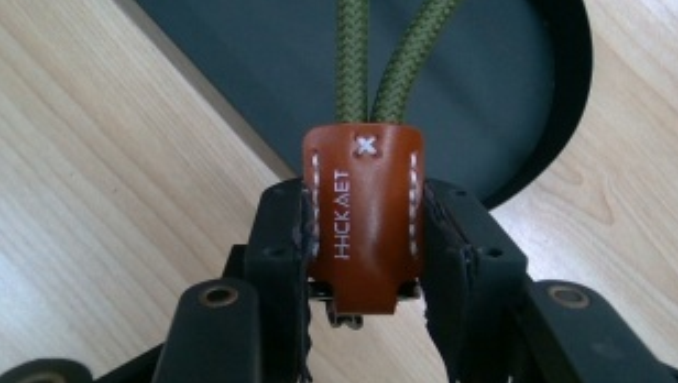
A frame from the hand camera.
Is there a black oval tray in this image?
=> Yes
